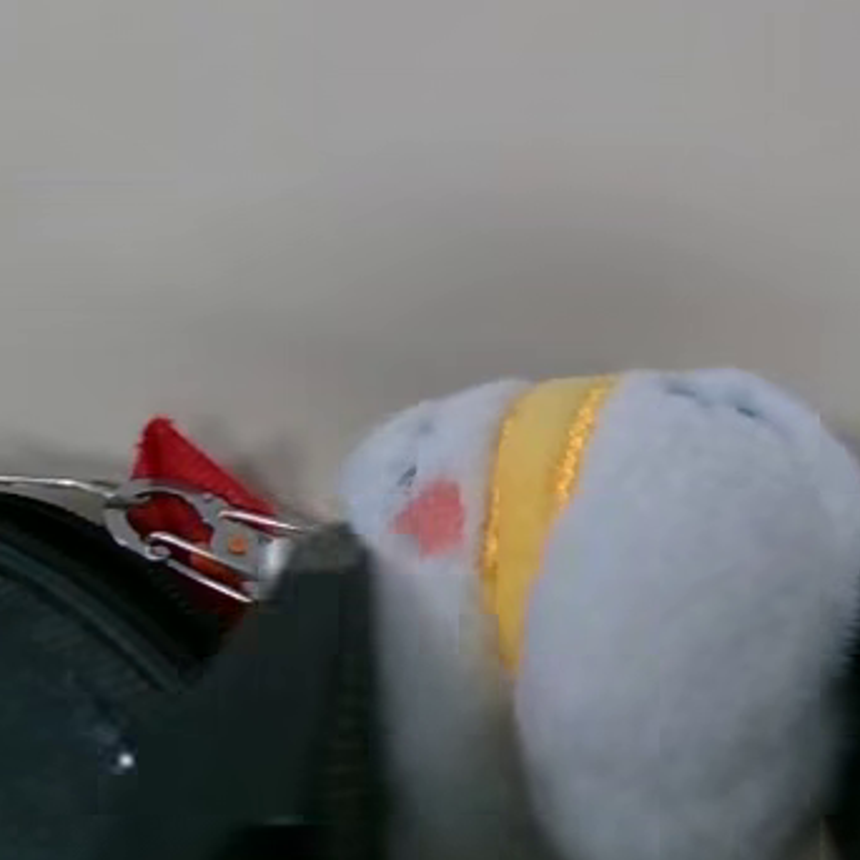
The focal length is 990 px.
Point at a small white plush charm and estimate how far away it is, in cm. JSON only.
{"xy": [625, 560], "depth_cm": 7.4}
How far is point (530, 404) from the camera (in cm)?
8.6
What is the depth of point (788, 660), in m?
0.075
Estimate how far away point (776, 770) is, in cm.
7.6
